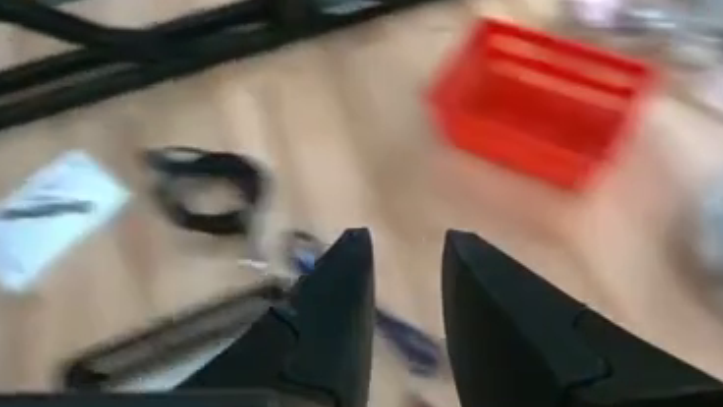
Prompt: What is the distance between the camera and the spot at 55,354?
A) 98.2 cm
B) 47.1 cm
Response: B

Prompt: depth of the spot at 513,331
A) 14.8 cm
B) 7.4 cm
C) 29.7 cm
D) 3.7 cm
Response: B

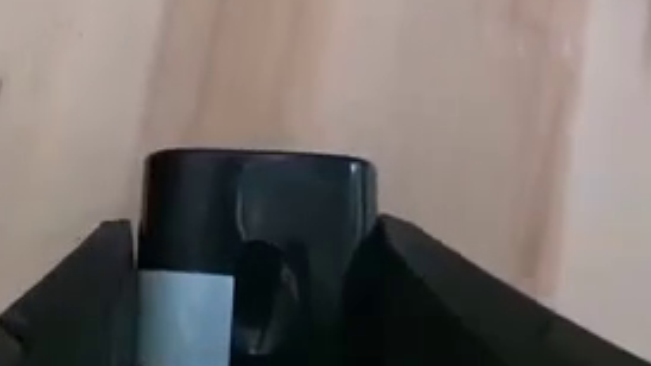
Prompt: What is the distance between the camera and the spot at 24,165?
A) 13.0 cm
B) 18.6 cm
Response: A

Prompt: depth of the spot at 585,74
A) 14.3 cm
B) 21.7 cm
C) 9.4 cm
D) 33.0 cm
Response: A

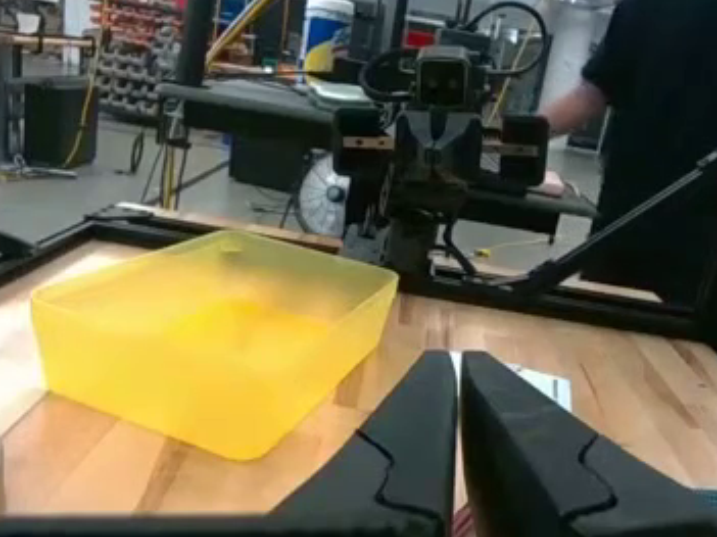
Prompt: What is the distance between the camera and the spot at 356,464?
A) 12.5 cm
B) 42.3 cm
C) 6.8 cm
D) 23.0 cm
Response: C

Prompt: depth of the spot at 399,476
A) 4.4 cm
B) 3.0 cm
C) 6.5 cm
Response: C

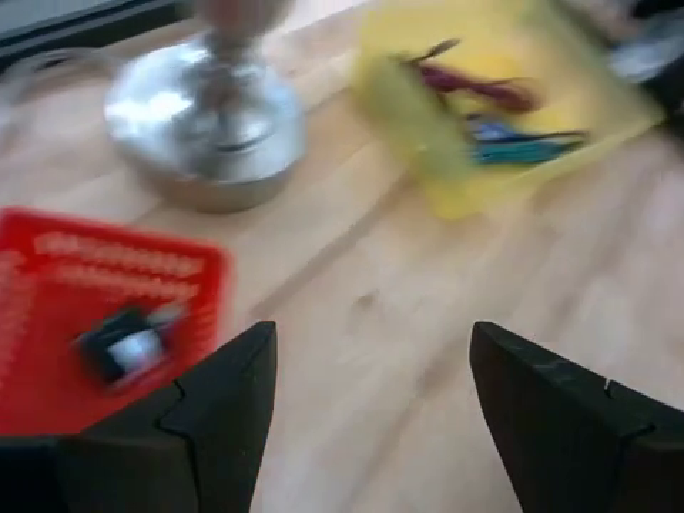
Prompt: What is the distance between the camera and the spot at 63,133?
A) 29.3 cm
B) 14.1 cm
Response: A

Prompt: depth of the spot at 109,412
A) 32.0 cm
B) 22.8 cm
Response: B

